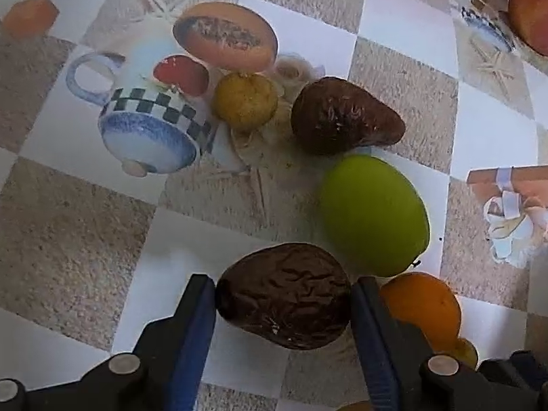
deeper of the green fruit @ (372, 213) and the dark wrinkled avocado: the green fruit
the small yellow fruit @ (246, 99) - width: 3 centimeters
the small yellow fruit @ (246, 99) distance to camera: 17 centimeters
